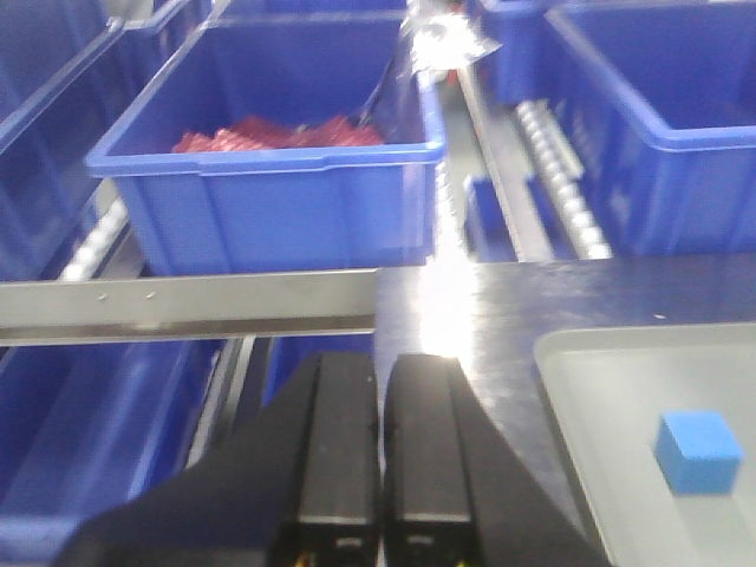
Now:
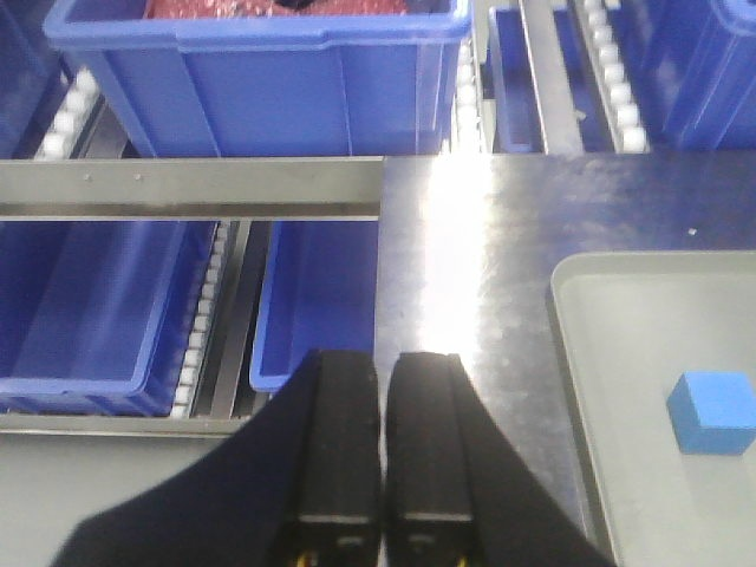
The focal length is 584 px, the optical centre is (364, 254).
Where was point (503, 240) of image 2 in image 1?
[489, 327]
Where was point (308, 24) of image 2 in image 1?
[310, 152]
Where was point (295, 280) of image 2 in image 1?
hidden
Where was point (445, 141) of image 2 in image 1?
[431, 257]
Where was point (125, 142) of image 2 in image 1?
[143, 265]
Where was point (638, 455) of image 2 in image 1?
[633, 499]
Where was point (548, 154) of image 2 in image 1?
[523, 261]
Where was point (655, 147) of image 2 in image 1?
[617, 254]
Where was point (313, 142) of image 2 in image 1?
[313, 257]
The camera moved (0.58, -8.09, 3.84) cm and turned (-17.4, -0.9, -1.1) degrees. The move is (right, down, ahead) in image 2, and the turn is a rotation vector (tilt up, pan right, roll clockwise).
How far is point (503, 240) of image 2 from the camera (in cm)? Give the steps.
In image 1: (489, 327)
Lens distortion: small
Corrected for the turn = (489, 327) rotated by (17.4, 0.9, 1.1) degrees = (500, 151)
Shift in y = 151 - 240 = -89 px
Pixels from centre = 151 - 254 = -103 px
Depth = (focal length * move down - pixels from centre * move ahead) / shift = (584 * (-8.09) - (-103) * 3.84) / (-89) = (-4724.56 - (-395.52)) / (-89) = -4329.04 / (-89) = 48.6 cm
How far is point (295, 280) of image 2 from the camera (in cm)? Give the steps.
In image 1: hidden, so can't triangulate
Depth by eye ≈ 113.7 cm
